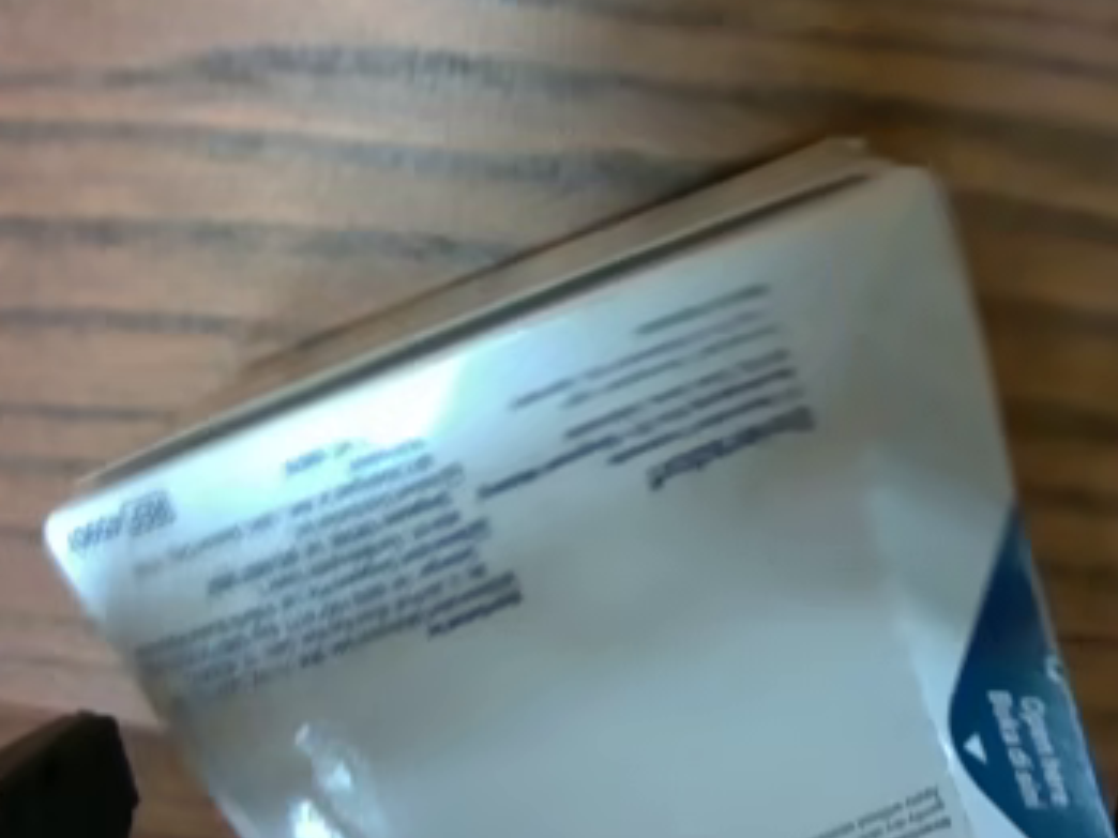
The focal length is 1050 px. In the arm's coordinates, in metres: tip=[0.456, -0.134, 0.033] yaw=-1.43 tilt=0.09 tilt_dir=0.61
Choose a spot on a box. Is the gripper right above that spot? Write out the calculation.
Box: pixel (560, 595)
Where the gripper would land: (608, 776)
Gap right in the image ≈ -0.004 m
Gap up in the image ≈ 0.022 m
Image right, in the arm's axes = (cos(yaw), sin(yaw)) = (cos(-1.43), sin(-1.43)) = (0.140, -0.990)
Image up, in the arm's axes = (-sin(yaw), cos(yaw)) = (0.990, 0.140)
Move = gap right * image right + gap up * image up = -0.004 * (0.140, -0.990) + 0.022 * (0.990, 0.140) = (0.021, 0.007) m
New position = tip + move = (0.456, -0.134) + (0.021, 0.007) = (0.477, -0.127) m
Distance to move = sqrt(0.021^2 + 0.007^2) = 0.022 m
Lined up (within 0.02 m)? 0.022 >= 0.02, so no
